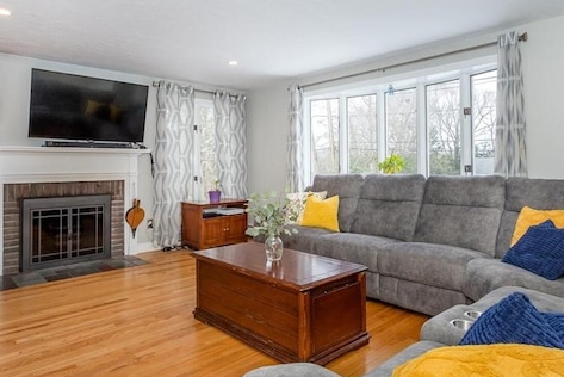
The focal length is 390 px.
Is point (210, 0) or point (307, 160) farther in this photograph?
point (307, 160)

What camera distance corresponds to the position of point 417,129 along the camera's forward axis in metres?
4.44

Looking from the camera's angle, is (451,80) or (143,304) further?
(451,80)

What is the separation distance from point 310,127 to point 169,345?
12.3 ft

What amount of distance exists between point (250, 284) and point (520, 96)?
9.64ft

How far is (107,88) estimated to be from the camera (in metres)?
4.69

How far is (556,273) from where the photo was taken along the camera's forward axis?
2455mm

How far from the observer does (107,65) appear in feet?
15.6

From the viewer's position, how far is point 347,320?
259 centimetres

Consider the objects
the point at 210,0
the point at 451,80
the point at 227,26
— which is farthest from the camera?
the point at 451,80

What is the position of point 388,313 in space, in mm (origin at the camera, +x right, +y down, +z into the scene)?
(877, 1027, 3260)

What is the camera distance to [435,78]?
14.0 ft

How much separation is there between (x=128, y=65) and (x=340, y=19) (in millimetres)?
2771

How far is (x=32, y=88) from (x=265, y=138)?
3165 mm

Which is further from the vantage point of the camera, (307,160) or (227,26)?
(307,160)

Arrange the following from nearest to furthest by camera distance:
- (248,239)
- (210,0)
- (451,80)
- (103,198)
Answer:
(210,0), (451,80), (103,198), (248,239)

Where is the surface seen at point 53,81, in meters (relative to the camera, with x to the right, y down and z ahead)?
(-2.52, -1.18, 4.28)

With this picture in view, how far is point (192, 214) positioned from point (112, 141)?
1.41 metres

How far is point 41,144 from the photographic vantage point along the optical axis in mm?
4613

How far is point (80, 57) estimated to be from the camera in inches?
174

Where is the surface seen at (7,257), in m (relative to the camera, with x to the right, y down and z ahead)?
(-3.01, 0.75, 4.31)

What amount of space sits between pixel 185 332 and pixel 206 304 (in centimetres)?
26

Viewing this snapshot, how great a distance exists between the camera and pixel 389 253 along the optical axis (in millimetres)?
3355
